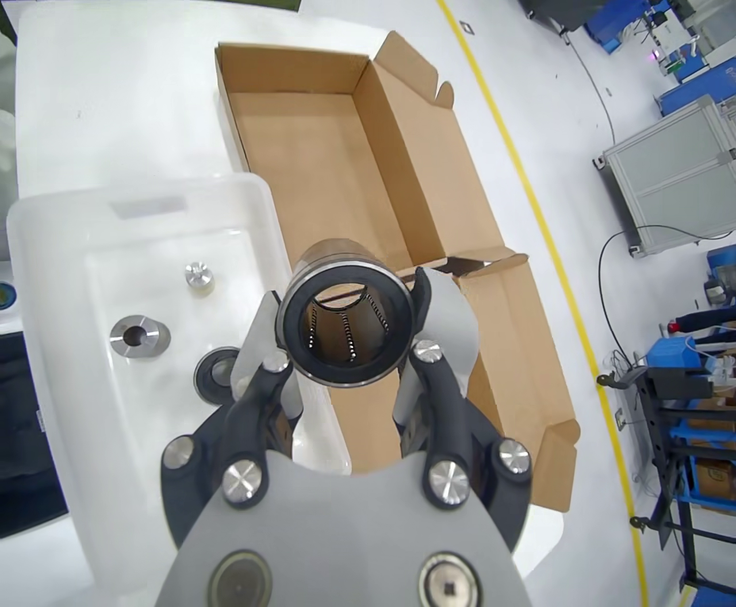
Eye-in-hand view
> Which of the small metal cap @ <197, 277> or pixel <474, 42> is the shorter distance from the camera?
small metal cap @ <197, 277>
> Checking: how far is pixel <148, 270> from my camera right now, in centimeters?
29.4
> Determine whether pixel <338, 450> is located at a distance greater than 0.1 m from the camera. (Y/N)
Y
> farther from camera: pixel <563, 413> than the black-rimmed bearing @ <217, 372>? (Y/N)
Y
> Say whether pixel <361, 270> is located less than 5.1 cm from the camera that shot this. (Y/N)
N
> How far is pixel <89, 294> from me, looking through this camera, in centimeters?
26.8
